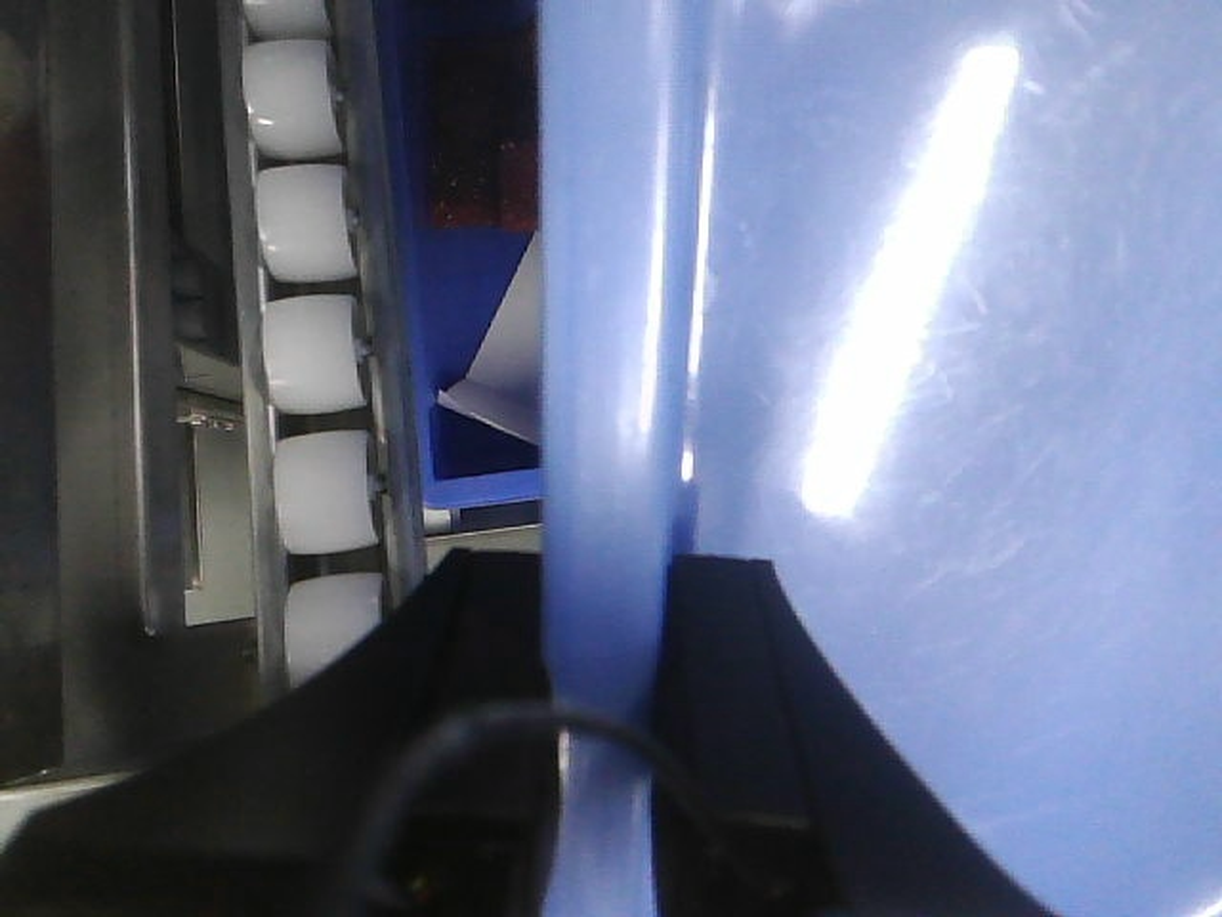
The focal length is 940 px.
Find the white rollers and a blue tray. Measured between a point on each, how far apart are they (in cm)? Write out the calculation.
White rollers: pixel (310, 352), depth ~ 25.3 cm
Blue tray: pixel (955, 480), depth ~ 15.1 cm
Offset in the image plane ~ 13.6 cm
Depth offset = 25.3 - 15.1 = 10.2 cm
Distance = sqrt(offset in the image plane**2 + depth offset**2) = sqrt(13.6**2 + 10.2**2) = 17.0 cm
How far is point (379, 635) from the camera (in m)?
0.089
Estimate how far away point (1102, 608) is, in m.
0.161
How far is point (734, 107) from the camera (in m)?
0.136
